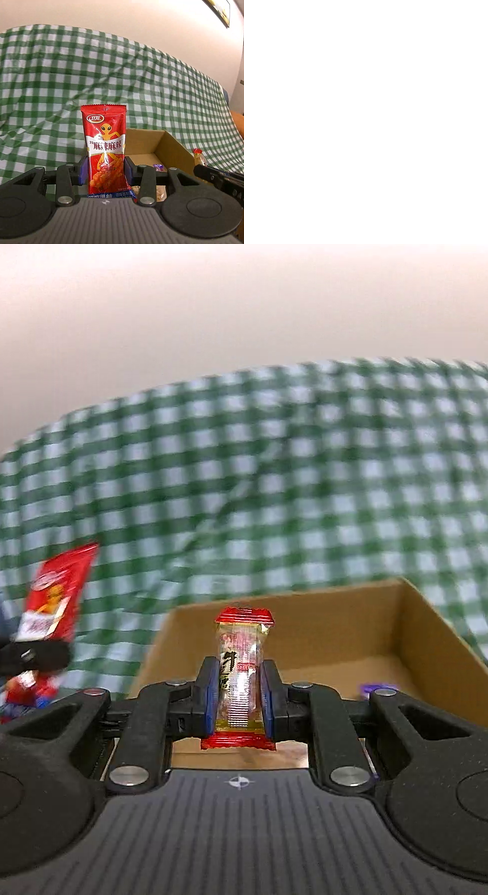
the red spicy snack packet @ (106, 142)–the green-and-white checked cloth @ (73, 84) distance: 455 mm.
distance from camera to point (120, 189): 143 mm.
shallower of the green-and-white checked cloth @ (73, 84) and the red spicy snack packet @ (106, 142): The red spicy snack packet.
more distant of point (132, 207) / point (69, 156): Point (69, 156).
the open cardboard box @ (172, 148) range from camera: 455 mm.
